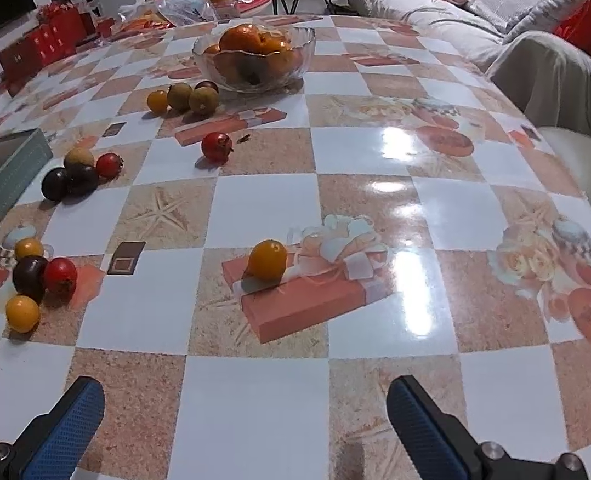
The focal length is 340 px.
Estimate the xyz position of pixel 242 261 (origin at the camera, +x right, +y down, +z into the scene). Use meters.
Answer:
(-0.029, 0.012, 0.179)

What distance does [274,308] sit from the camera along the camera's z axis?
162 millimetres

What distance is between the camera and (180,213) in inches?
8.02

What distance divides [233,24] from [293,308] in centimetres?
52.5

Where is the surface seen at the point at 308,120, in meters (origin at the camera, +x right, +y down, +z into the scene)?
(0.014, -0.101, 0.273)

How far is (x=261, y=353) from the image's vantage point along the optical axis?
0.147 m

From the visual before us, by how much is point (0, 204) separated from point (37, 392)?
0.184 m

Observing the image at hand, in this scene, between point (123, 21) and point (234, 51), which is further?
point (123, 21)

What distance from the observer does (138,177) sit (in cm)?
23.1

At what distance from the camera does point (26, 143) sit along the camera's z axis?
0.748ft

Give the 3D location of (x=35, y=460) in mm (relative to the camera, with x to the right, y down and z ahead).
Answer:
(-60, 51, 49)

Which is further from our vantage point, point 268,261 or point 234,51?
point 234,51

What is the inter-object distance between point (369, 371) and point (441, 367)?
0.119 ft

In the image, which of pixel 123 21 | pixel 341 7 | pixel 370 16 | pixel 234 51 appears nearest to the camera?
pixel 234 51

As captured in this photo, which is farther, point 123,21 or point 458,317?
point 123,21

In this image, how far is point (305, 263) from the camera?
0.179 meters

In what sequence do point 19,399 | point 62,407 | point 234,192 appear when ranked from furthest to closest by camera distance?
point 234,192 > point 19,399 > point 62,407

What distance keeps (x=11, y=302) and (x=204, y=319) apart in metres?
0.119

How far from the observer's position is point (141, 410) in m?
0.126

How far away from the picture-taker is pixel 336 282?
17.2cm

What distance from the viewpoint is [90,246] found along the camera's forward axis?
7.45 inches

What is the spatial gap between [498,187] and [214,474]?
259 millimetres

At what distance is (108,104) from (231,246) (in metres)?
0.284
